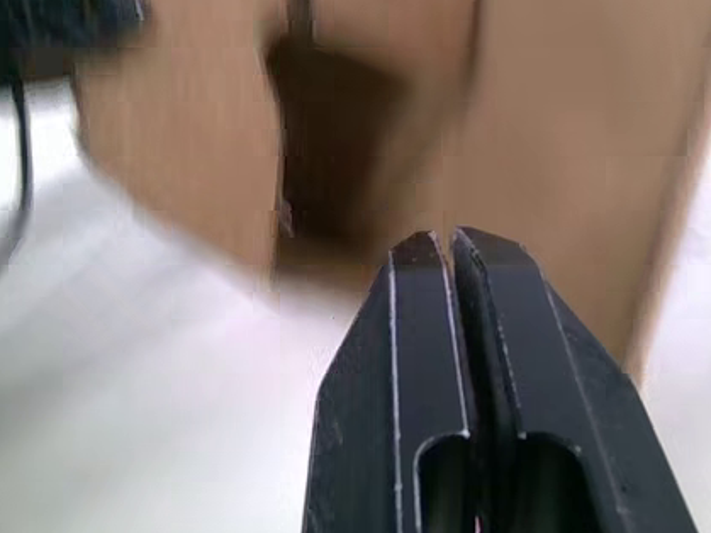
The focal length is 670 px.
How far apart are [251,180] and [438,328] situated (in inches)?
3.76

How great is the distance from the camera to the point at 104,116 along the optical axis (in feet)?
0.617

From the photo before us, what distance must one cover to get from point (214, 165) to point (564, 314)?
11.1 centimetres

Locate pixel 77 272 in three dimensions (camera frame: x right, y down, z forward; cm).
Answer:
(-15.9, 0.3, 38.7)

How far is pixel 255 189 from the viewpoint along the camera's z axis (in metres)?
0.156

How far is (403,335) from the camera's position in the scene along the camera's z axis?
70mm

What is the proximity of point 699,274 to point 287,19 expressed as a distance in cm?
23.7

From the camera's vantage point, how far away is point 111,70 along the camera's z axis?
181 millimetres

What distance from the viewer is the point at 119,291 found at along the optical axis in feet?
1.213

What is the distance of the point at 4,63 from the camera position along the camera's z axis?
203 millimetres

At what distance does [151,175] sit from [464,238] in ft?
0.385

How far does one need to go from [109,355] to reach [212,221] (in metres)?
0.196

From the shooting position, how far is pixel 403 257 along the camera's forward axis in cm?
8.5

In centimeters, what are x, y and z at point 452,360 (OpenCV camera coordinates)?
(1.0, 0.9, 6.7)

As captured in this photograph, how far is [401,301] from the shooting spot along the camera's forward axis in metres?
0.074

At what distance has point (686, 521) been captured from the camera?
59 mm

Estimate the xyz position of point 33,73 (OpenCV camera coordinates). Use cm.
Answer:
(-9.9, -5.9, 20.6)

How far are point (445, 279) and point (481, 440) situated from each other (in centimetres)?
2.0
